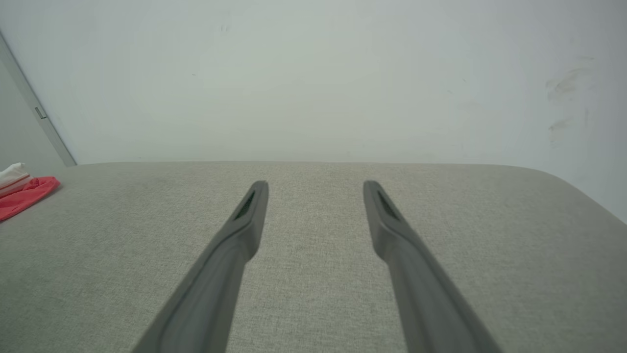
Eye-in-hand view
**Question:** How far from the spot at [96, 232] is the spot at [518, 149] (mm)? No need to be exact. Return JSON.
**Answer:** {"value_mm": 847}

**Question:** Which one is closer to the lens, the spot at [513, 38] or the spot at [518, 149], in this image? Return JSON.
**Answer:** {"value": "spot at [513, 38]"}

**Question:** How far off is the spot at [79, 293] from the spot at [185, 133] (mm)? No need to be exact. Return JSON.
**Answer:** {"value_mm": 511}

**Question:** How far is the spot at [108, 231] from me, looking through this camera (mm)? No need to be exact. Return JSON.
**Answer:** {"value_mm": 308}

